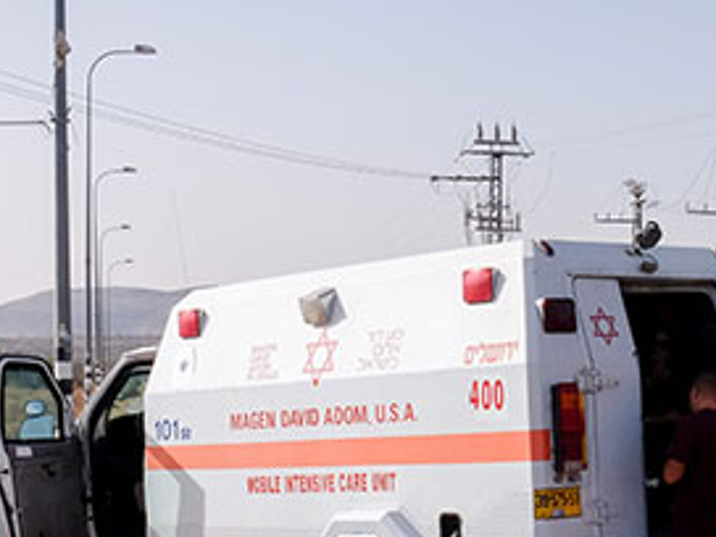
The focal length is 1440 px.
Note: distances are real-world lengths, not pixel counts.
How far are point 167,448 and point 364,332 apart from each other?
1.94 metres

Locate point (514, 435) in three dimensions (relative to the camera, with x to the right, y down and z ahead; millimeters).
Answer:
(770, 825, 7086)

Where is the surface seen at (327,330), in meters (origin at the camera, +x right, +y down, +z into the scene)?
(-0.18, 0.36, 8.30)

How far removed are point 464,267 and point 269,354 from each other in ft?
5.40

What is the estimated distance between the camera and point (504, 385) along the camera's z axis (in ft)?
23.5

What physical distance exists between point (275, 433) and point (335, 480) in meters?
0.62

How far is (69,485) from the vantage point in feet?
32.5

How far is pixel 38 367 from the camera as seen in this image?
33.4ft

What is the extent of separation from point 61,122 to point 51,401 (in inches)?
456

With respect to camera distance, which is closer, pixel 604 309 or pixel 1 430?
pixel 604 309

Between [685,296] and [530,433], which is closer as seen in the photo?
[530,433]

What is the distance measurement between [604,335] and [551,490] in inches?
35.5

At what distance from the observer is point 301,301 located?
8.45 m

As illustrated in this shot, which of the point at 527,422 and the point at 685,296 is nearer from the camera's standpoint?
the point at 527,422

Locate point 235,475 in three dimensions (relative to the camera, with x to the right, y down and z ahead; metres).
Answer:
(-0.75, 1.27, 8.74)

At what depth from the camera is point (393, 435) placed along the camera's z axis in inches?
305

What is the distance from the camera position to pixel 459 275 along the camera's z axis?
24.8 feet

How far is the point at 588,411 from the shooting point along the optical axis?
7240 mm

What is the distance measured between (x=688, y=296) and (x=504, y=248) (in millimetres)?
1632

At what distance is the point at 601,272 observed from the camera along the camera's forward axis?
7.52 m

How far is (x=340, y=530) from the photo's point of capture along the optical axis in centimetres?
791
